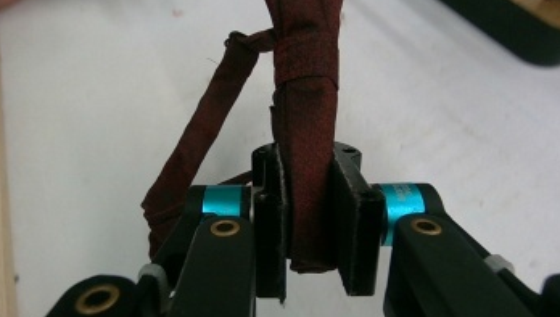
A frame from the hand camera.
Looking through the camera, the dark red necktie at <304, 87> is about 92 mm away.
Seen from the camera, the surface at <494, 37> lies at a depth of 252 mm.
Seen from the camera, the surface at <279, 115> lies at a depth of 96 mm.
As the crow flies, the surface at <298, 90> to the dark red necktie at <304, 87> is 2 mm.
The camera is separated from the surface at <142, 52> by 268 mm.
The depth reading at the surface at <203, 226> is 69 mm.
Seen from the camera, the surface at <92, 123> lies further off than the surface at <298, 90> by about 138 mm.
